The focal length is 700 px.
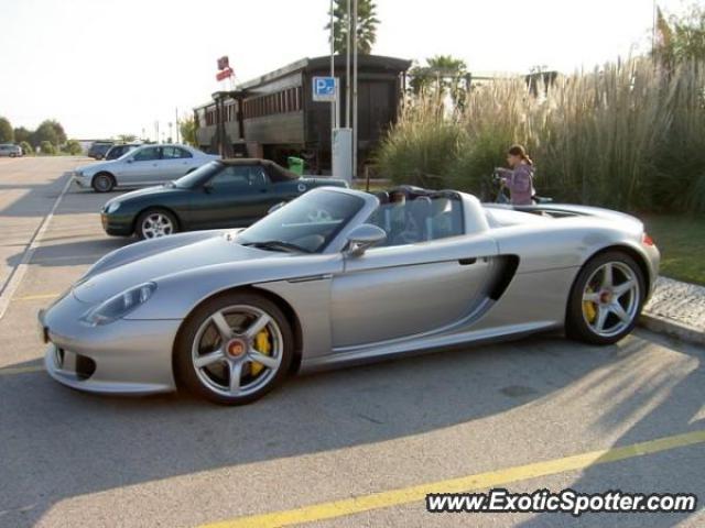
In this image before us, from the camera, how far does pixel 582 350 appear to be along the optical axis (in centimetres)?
495

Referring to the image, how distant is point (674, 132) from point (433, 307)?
823cm

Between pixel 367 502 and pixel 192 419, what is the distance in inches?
50.5

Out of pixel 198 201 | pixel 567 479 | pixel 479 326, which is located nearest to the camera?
pixel 567 479

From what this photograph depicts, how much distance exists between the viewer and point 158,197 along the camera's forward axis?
10180 millimetres

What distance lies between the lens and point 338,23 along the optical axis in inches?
1994

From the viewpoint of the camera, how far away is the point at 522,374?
450cm

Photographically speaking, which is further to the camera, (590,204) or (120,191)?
(120,191)

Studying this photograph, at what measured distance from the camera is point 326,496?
300 cm

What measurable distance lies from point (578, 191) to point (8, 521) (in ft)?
31.6

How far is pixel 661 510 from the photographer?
288 cm

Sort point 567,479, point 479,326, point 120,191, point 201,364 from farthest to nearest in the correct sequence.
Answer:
point 120,191
point 479,326
point 201,364
point 567,479

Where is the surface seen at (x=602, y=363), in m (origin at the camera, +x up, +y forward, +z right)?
(-0.67, 4.69, 1.68)

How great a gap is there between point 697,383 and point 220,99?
36.7m

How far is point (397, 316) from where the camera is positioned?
170 inches

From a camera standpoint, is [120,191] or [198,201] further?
[120,191]

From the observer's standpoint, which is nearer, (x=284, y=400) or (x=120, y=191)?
(x=284, y=400)

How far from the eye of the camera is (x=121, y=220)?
1013cm

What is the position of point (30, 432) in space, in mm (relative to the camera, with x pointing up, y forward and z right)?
(-884, 3645, -1685)

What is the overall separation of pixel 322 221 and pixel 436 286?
867mm

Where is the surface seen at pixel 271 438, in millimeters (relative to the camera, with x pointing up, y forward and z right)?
(-899, 3588, -417)

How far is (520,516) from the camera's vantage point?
286 centimetres

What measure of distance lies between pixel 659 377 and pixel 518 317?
95 cm
